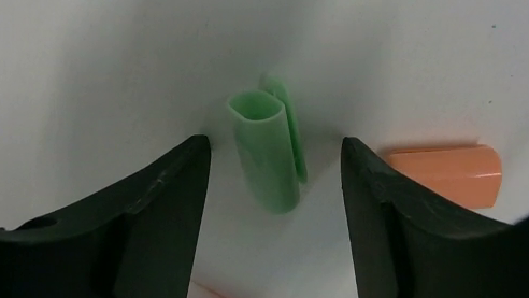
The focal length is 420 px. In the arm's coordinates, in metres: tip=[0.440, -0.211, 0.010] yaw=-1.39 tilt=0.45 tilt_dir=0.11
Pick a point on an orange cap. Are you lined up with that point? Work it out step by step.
Orange cap: pixel (465, 173)
Where the gripper would land: (273, 144)
Offset right in the image ≈ 0.064 m
Offset up in the image ≈ -0.005 m
Image right, in the arm's axes = (cos(yaw), sin(yaw)) = (cos(-1.39), sin(-1.39)) = (0.180, -0.984)
Image up, in the arm's axes = (-sin(yaw), cos(yaw)) = (0.984, 0.180)
Move = offset right · image right + offset up · image up = 0.064 · (0.180, -0.984) + (-0.005) · (0.984, 0.180) = (0.007, -0.064) m
New position = tip + move = (0.440, -0.211) + (0.007, -0.064) = (0.447, -0.275) m
Length of the move = √(0.007² + (-0.064)²) = 0.064 m
Lined up (within 0.02 m)? 0.064 ≥ 0.02, so no
